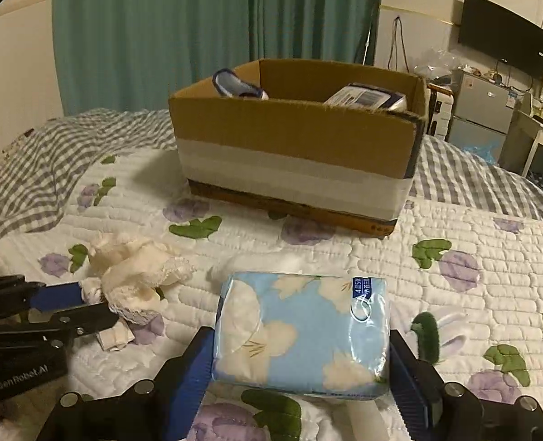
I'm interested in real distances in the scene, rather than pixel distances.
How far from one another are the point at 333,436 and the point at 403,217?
208 mm

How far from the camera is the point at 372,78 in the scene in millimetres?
297

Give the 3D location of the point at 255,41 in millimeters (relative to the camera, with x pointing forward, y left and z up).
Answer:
(1749, 148, 1320)

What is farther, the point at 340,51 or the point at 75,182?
the point at 340,51

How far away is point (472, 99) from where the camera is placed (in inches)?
47.74

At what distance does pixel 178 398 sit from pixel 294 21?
2.19m

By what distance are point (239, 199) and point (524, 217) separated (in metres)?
0.35

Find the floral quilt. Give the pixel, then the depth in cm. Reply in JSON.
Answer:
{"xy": [504, 272], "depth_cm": 19.2}

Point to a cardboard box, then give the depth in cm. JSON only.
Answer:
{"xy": [300, 140], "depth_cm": 19.8}

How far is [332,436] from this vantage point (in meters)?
0.12

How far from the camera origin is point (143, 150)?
1.131 feet

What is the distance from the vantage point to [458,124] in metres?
1.34

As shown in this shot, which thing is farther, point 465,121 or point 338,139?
point 465,121

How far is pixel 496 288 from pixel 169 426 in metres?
0.26

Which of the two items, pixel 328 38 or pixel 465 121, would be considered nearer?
pixel 465 121

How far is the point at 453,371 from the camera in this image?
0.452ft

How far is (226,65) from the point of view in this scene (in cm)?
161.5

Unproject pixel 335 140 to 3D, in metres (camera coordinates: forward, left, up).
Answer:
(0.187, -0.043, 0.057)

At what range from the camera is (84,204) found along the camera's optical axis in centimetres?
29.6
